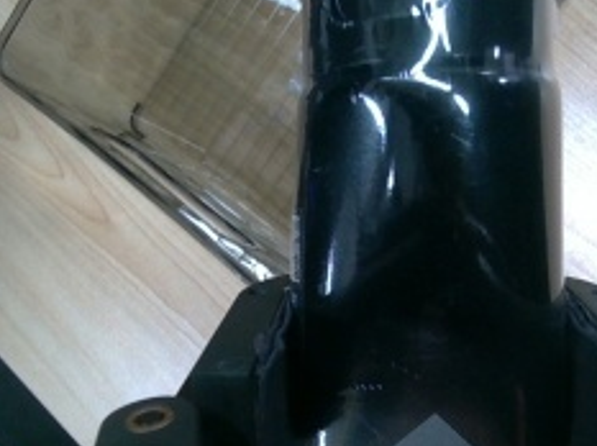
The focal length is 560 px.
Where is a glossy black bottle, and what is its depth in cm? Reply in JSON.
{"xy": [426, 403], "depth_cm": 7.6}
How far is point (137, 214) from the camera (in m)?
0.281
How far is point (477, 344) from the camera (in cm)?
7.8
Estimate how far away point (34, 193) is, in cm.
30.0
